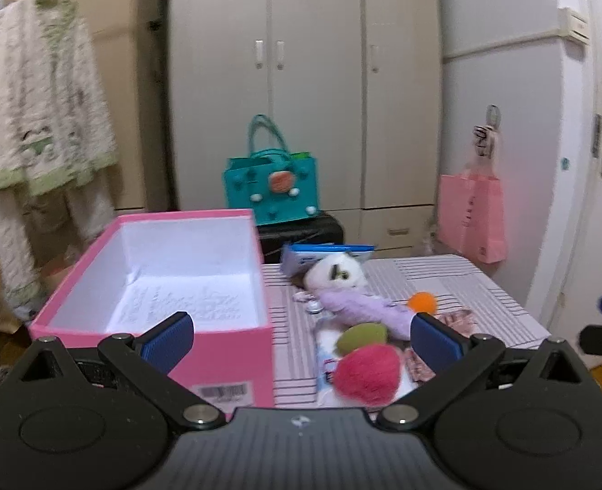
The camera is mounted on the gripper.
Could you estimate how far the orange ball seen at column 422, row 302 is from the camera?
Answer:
about 403 millimeters
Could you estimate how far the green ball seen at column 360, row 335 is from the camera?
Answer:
about 325 millimeters
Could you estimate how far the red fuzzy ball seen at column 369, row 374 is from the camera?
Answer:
about 271 millimeters
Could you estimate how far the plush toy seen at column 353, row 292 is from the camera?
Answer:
about 359 millimeters
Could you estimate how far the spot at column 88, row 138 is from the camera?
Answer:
about 986 millimeters
